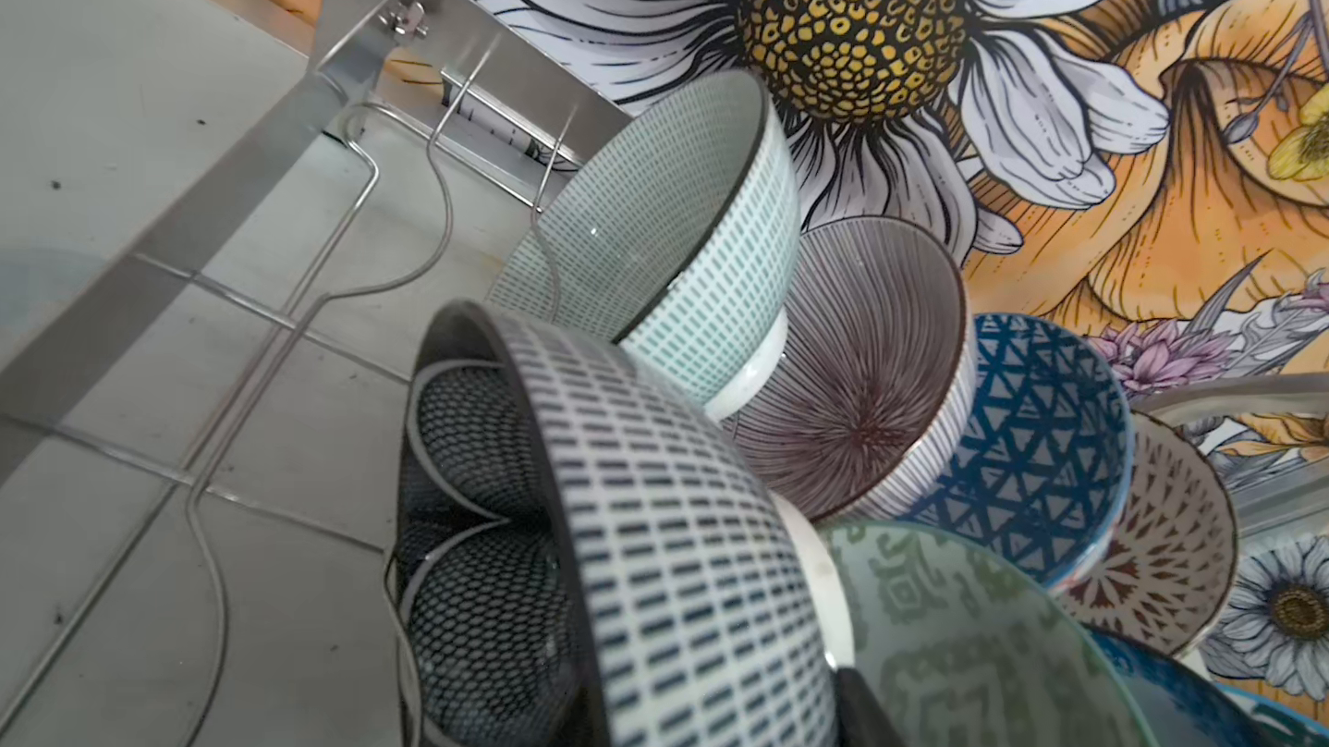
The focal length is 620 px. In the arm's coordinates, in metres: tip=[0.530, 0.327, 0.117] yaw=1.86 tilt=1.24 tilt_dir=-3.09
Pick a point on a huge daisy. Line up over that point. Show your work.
Huge daisy: pixel (847, 21)
Spot straight below the gripper: (712, 706)
Error right in the image ≈ 0.059 m
Error up in the image ≈ 0.259 m
Image right, in the arm's axes = (cos(yaw), sin(yaw)) = (cos(1.86), sin(1.86)) = (-0.285, 0.958)
Image up, in the arm's axes = (-sin(yaw), cos(yaw)) = (-0.958, -0.285)
Move = error right × image right + error up × image up = 0.059 × (-0.285, 0.958) + 0.259 × (-0.958, -0.285) = (-0.265, -0.017) m
Target = tip + move = (0.530, 0.327) + (-0.265, -0.017) = (0.265, 0.310) m
Length of the move = √((-0.265)² + (-0.017)²) = 0.266 m
Already lined up (within 0.02 m)? 0.266 ≥ 0.02, so no
